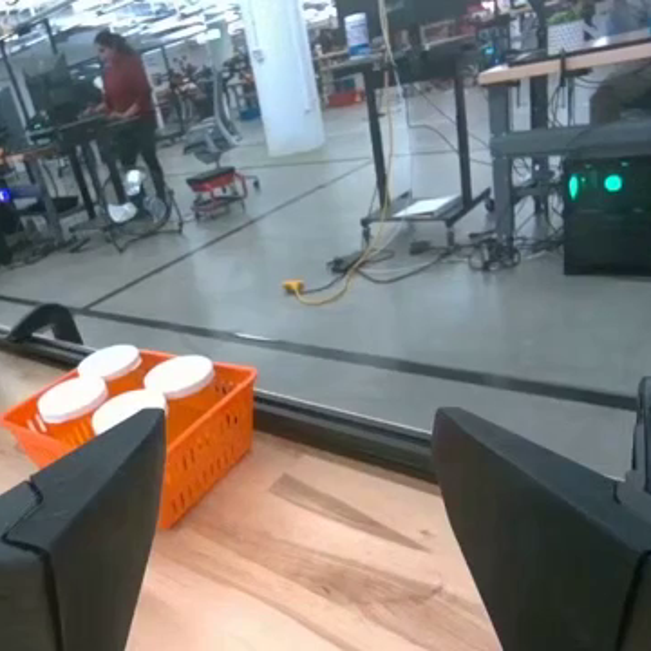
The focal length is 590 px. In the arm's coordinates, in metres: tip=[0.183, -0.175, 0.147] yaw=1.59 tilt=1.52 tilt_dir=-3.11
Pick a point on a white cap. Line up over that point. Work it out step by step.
White cap: pixel (123, 400)
Going straight down, the gripper lands: below the picture
Gap right in the picture ≈ -0.106 m
Gap up in the picture ≈ 0.222 m
Picture right, in the arm's axes = (cos(yaw), sin(yaw)) = (cos(1.59), sin(1.59)) = (-0.019, 1.000)
Picture up, in the arm's axes = (-sin(yaw), cos(yaw)) = (-1.000, -0.019)
Move = gap right × picture right + gap up × picture up = -0.106 × (-0.019, 1.000) + 0.222 × (-1.000, -0.019) = (-0.220, -0.110) m
Goal = tip + move = (0.183, -0.175) + (-0.220, -0.110) = (-0.037, -0.285) m
Length of the move = √((-0.220)² + (-0.110)²) = 0.246 m
Lined up before the move (within 0.02 m)? 0.246 ≥ 0.02, so no
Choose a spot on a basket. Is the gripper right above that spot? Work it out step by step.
Basket: pixel (208, 449)
Going straight down, the gripper lands: below the picture
Gap right in the picture ≈ -0.058 m
Gap up in the picture ≈ 0.203 m
Picture right, in the arm's axes = (cos(yaw), sin(yaw)) = (cos(1.59), sin(1.59)) = (-0.019, 1.000)
Picture up, in the arm's axes = (-sin(yaw), cos(yaw)) = (-1.000, -0.019)
Move = gap right × picture right + gap up × picture up = -0.058 × (-0.019, 1.000) + 0.203 × (-1.000, -0.019) = (-0.202, -0.062) m
Goal = tip + move = (0.183, -0.175) + (-0.202, -0.062) = (-0.019, -0.237) m
Length of the move = √((-0.202)² + (-0.062)²) = 0.211 m
Lined up (within 0.02 m)? 0.211 ≥ 0.02, so no
